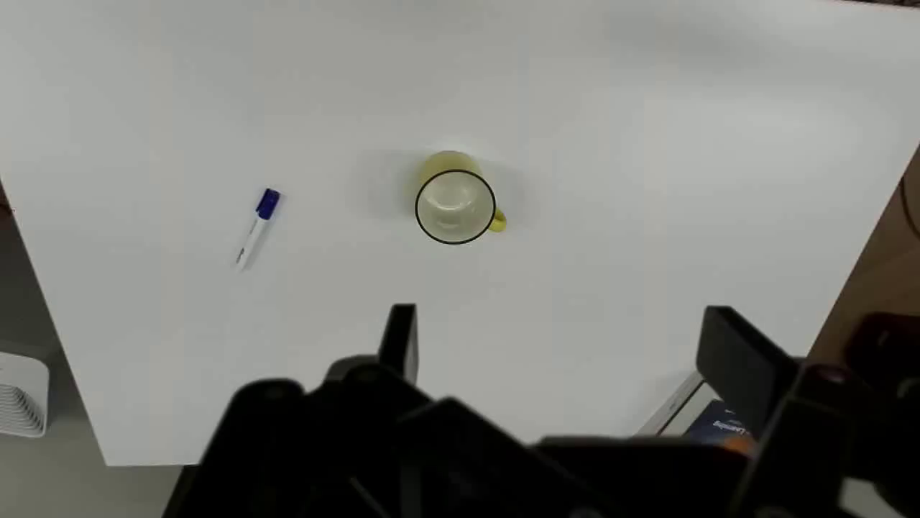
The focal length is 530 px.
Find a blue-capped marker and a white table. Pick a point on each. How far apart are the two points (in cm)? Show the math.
Blue-capped marker: at (256, 226), depth ≈ 71.0 cm
White table: at (180, 360), depth ≈ 81.5 cm
Gap in the image plane ≈ 25.5 cm
Depth gap = 81.5 - 71.0 = 10.5 cm
Distance = sqrt(gap in the image plane^2 + depth gap^2) = sqrt(25.5^2 + 10.5^2) = 27.6 cm
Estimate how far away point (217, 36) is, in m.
0.586
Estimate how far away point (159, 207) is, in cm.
68.2
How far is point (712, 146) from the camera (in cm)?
72.1
